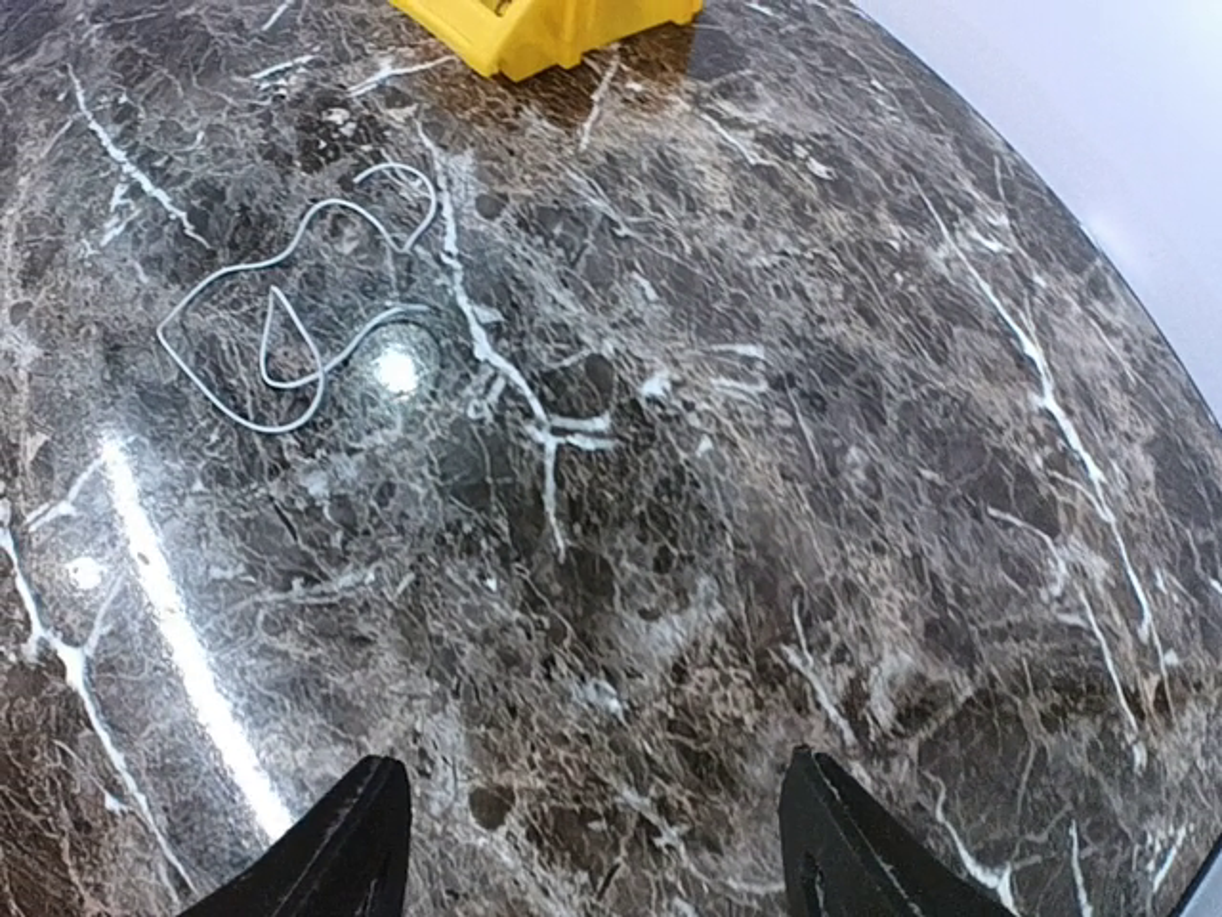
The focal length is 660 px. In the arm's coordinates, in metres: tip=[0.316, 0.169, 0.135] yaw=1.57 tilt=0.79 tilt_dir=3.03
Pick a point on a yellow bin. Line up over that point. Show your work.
Yellow bin: pixel (516, 39)
Going straight down, the gripper lands at: (556, 734)
Gap right in the picture ≈ -0.026 m
Gap up in the picture ≈ 0.298 m
Picture right, in the arm's axes = (cos(yaw), sin(yaw)) = (cos(1.57), sin(1.57)) = (0.001, 1.000)
Picture up, in the arm's axes = (-sin(yaw), cos(yaw)) = (-1.000, 0.001)
Move = gap right * picture right + gap up * picture up = -0.026 * (0.001, 1.000) + 0.298 * (-1.000, 0.001) = (-0.298, -0.026) m
New position = tip + move = (0.316, 0.169) + (-0.298, -0.026) = (0.018, 0.143) m
Distance to move = sqrt((-0.298)^2 + (-0.026)^2) = 0.299 m
Already lined up (within 0.02 m)? 0.299 >= 0.02, so no
